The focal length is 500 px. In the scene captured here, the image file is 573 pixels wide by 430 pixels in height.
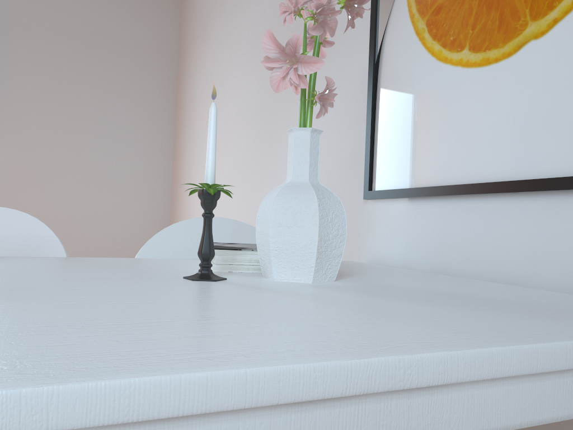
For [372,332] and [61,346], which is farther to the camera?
[372,332]

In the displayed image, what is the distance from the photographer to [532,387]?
41cm

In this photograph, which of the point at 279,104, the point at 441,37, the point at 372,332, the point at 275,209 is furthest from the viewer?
the point at 279,104

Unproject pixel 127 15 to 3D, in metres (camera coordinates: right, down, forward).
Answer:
(-0.94, -1.27, 3.25)

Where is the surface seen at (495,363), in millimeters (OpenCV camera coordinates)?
(169, 117, 375)

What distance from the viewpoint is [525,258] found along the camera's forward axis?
865 mm

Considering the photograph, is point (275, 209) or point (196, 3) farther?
point (196, 3)

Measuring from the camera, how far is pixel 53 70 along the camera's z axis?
307 centimetres

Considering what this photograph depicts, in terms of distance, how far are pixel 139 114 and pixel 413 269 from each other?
258 cm

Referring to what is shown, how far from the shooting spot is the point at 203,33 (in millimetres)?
2840

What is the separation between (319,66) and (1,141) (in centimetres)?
280

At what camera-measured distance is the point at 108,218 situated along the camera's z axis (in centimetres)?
319

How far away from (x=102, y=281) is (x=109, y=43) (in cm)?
292

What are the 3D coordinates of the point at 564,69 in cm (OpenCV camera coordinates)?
(48, -23, 81)

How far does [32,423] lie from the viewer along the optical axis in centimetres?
25

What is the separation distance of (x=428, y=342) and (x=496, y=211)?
0.63m

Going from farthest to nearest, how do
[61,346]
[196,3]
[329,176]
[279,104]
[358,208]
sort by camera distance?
[196,3] > [279,104] > [329,176] > [358,208] > [61,346]

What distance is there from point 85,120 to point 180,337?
306 cm

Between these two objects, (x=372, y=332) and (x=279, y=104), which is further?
(x=279, y=104)

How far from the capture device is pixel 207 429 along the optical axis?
11.5 inches

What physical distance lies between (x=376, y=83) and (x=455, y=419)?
3.38ft

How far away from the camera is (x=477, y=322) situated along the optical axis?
478 mm

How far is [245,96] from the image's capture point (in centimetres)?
217
